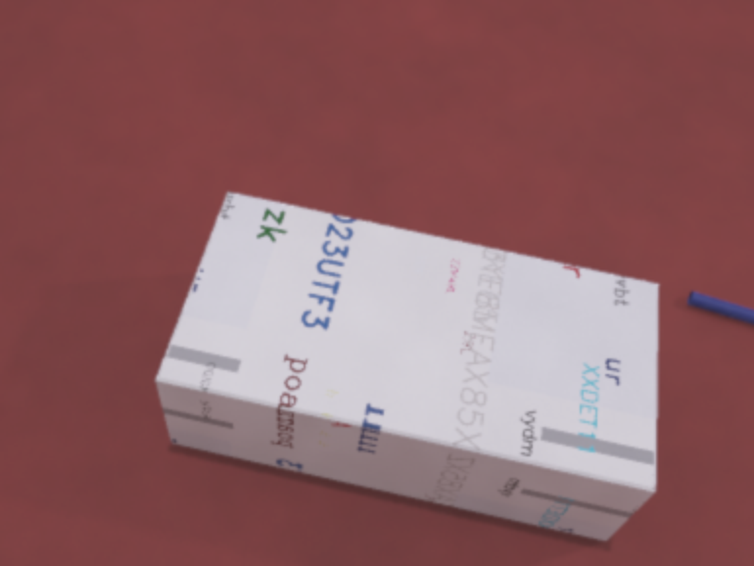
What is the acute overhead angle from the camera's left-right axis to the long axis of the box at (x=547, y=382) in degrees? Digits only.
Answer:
11
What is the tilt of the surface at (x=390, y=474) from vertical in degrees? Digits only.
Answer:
0
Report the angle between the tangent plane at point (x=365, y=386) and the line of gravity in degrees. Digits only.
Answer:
90
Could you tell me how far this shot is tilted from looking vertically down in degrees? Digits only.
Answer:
33
